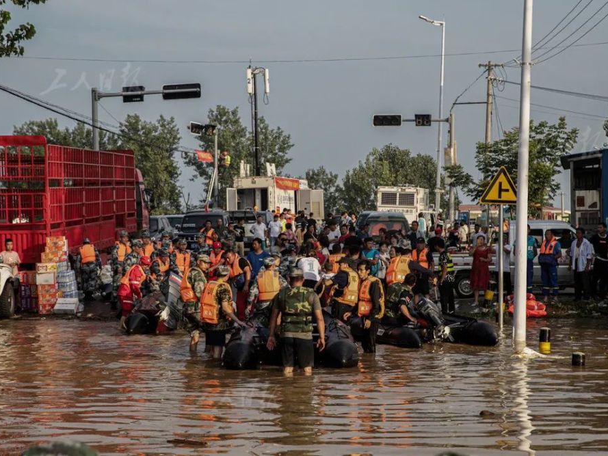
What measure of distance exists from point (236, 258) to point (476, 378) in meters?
6.85

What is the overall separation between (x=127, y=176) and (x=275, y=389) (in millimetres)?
20236

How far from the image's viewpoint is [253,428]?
9.49 m

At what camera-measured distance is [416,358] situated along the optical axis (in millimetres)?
15216

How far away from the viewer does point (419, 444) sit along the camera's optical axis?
341 inches

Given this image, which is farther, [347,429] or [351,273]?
[351,273]

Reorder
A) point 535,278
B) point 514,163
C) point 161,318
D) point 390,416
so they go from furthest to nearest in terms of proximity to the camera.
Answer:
point 514,163
point 535,278
point 161,318
point 390,416

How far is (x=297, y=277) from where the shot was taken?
43.0 feet

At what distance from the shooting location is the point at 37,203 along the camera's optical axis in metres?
22.6

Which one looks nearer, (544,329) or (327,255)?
(544,329)

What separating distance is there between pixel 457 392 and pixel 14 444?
5197 millimetres

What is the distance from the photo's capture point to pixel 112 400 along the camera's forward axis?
11285 mm

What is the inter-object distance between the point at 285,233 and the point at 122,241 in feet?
14.6

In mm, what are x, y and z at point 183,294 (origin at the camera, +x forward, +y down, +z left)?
(15394, 1018, 1828)

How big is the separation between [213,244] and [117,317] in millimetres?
3540

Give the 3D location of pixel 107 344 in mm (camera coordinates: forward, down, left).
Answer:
(17256, 1991, 3342)

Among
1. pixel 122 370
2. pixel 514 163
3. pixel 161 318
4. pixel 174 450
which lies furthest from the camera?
pixel 514 163

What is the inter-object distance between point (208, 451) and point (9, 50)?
18.1m

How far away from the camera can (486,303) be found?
21.9 metres

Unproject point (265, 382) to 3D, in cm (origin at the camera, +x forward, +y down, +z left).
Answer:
(1277, 195, 49)

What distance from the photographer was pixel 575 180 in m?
32.1

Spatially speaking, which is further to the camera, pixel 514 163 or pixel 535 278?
pixel 514 163

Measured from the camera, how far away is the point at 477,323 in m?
16.9
